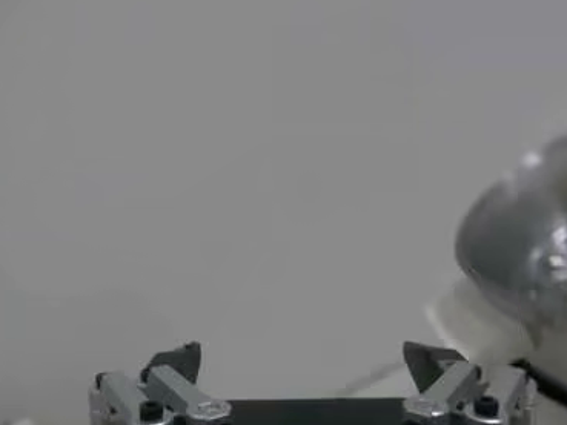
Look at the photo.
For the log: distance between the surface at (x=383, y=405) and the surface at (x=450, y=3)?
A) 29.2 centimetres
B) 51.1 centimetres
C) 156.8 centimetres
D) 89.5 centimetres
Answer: B
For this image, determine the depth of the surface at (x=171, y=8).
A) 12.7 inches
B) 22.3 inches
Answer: B
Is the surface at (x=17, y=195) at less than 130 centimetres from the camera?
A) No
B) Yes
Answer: B
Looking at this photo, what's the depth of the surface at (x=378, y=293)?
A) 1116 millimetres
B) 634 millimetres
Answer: B
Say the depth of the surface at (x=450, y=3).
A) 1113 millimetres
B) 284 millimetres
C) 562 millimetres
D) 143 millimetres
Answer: C
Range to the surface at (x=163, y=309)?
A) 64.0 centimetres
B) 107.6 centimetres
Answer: A
